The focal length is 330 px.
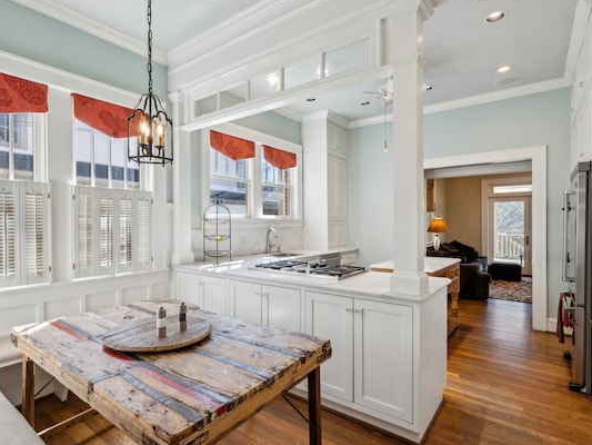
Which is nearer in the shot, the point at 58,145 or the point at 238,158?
the point at 58,145

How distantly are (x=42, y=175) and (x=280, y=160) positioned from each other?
10.1 ft

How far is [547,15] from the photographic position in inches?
112

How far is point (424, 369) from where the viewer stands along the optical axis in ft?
6.84

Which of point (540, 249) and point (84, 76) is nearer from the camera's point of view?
point (84, 76)

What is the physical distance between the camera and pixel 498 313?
5055mm

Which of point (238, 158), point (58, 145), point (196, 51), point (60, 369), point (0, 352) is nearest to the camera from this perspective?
point (60, 369)

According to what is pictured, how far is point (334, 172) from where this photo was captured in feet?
17.9

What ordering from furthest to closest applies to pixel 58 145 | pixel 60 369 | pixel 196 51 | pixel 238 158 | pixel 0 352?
pixel 238 158
pixel 196 51
pixel 58 145
pixel 0 352
pixel 60 369

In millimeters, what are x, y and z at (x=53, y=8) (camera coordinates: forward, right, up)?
(2495, -1924, 1696)

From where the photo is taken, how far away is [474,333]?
4.14 m

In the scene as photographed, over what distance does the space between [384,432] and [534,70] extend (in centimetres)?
405

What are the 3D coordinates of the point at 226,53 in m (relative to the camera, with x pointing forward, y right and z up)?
(2.95, -0.64, 1.52)

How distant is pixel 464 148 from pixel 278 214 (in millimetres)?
2787

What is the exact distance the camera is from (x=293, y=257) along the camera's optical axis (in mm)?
4212

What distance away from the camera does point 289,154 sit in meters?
5.14

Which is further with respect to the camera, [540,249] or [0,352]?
[540,249]

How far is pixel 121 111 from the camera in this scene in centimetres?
300

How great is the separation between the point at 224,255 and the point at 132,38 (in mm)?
2426

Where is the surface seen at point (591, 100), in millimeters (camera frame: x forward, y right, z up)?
(2635, 2200, 911)

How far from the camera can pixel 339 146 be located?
5.55 metres

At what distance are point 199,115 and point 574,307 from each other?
385 cm

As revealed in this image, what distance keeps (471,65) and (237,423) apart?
4.08 m
